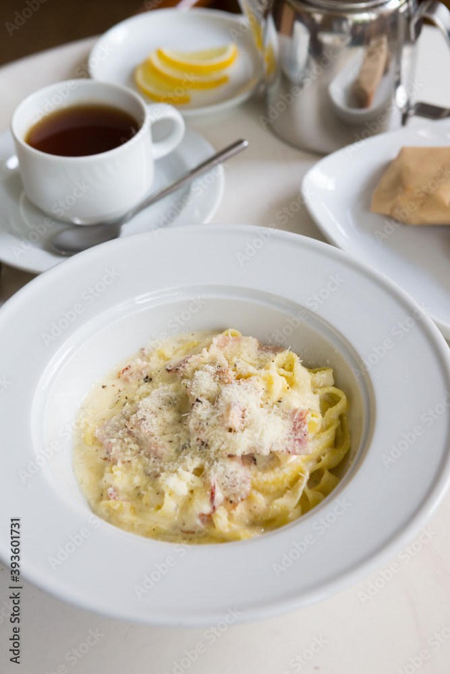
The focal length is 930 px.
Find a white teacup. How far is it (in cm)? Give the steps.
Pixel: (92, 172)
Opposite edges: (20, 174), (183, 129)
Size in pixels = sqrt((183 - 20)**2 + (174 - 129)**2) = 169 px
Actual size ~ 10.8 cm
Depth = focal length * actual size / size in pixels = 930 * 10.8 / 169 = 59.4 cm
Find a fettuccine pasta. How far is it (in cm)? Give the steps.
Pixel: (210, 440)
Opposite edges: (74, 456), (347, 422)
Size in pixels = sqrt((347 - 74)**2 + (456 - 422)**2) = 275 px
Actual size ~ 14.4 cm
Depth = focal length * actual size / size in pixels = 930 * 14.4 / 275 = 48.7 cm
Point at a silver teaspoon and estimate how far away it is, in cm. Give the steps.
Pixel: (113, 226)
Opposite edges: (55, 252), (247, 143)
Size in pixels = sqrt((247 - 55)**2 + (252 - 143)**2) = 221 px
Actual size ~ 14.3 cm
Depth = focal length * actual size / size in pixels = 930 * 14.3 / 221 = 60.2 cm
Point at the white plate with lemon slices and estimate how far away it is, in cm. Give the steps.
Pixel: (182, 58)
Opposite edges: (90, 52), (262, 64)
Size in pixels = sqrt((262 - 90)**2 + (64 - 52)**2) = 172 px
Actual size ~ 13.1 cm
Depth = focal length * actual size / size in pixels = 930 * 13.1 / 172 = 70.8 cm
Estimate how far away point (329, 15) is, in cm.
58.7
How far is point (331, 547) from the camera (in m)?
0.425
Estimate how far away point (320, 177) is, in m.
0.624
